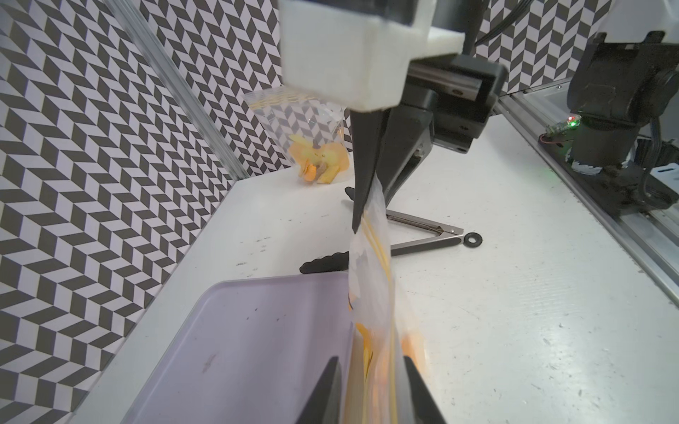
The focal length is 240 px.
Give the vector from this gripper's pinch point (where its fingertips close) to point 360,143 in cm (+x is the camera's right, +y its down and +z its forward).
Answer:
(0.2, -9.6, 4.8)

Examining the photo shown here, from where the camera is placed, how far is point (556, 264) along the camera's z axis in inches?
10.42

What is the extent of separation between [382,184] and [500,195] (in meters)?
0.277

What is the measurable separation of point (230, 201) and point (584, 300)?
667 mm

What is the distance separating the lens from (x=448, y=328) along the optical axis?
0.823 ft

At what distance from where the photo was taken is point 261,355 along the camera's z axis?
0.293 metres

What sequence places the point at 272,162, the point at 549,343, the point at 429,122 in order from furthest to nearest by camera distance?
the point at 272,162 → the point at 549,343 → the point at 429,122

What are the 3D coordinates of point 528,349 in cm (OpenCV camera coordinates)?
(15.9, 10.8, 22.0)

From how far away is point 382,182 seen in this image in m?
0.156

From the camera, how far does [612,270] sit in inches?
9.65

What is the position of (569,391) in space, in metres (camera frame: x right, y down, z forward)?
(0.175, 0.129, 0.193)

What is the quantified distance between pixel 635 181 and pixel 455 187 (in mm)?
201

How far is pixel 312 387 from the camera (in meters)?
0.250

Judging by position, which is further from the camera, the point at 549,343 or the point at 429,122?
the point at 549,343

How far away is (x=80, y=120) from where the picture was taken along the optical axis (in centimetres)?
39.6

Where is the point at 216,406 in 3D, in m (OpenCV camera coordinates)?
(-0.160, 0.194, 0.269)

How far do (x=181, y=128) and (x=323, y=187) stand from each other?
38.7cm

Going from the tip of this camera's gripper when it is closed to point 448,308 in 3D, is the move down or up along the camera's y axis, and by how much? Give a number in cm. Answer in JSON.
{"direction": "down", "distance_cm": 3.7}

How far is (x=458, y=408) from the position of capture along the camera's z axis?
0.675 feet

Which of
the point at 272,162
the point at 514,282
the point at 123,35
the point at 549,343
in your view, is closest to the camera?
the point at 549,343

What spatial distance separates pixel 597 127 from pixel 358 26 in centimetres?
37.3

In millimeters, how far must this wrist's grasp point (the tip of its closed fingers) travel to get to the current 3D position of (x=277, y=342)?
243

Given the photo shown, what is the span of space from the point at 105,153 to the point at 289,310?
1.427 ft

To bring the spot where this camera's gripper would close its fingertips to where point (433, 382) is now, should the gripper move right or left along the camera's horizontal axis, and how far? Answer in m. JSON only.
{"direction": "right", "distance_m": 0.072}

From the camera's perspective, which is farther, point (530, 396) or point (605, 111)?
point (605, 111)

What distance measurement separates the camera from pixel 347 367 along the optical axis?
248 millimetres

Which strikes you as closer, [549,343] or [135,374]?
[549,343]
